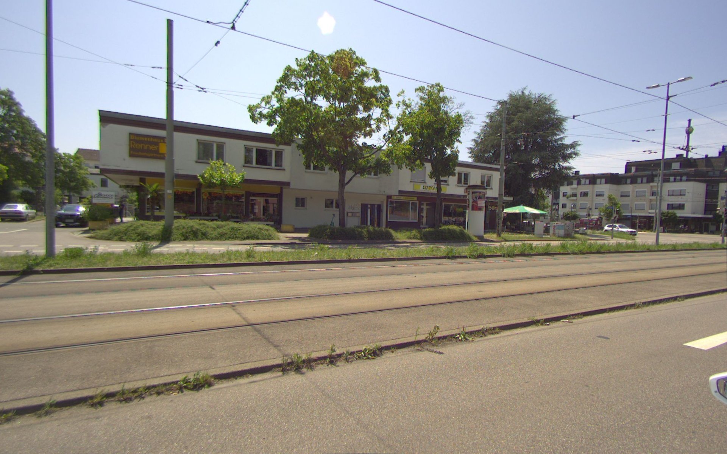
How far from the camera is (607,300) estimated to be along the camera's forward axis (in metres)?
7.43

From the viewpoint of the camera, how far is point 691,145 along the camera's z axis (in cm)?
1997

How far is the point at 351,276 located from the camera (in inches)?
360

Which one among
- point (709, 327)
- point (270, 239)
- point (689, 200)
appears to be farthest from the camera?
point (689, 200)

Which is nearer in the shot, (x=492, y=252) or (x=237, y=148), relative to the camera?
(x=492, y=252)

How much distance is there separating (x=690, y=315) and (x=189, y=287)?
30.2 feet

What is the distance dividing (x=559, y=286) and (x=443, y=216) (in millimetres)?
31007

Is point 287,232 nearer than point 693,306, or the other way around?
point 693,306

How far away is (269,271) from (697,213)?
99543 mm

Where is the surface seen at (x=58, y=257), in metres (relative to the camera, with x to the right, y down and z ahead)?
(-7.55, 0.64, 9.14)

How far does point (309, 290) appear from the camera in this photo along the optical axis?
7510mm

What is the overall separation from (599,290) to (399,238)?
1556 cm

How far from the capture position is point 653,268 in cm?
1254

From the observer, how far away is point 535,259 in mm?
14119

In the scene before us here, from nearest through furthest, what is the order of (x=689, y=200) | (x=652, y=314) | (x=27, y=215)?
(x=652, y=314) → (x=27, y=215) → (x=689, y=200)

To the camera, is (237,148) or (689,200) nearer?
(237,148)

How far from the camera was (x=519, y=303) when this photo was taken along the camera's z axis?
6836mm

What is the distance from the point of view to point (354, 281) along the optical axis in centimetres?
849

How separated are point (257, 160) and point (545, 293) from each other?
30368 mm

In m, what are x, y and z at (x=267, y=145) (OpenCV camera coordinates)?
(-7.36, -6.08, 27.82)

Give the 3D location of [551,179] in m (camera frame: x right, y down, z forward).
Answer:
(24.53, -6.43, 49.51)

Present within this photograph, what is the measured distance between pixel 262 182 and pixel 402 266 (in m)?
19.9

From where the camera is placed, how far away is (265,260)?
10.6 m
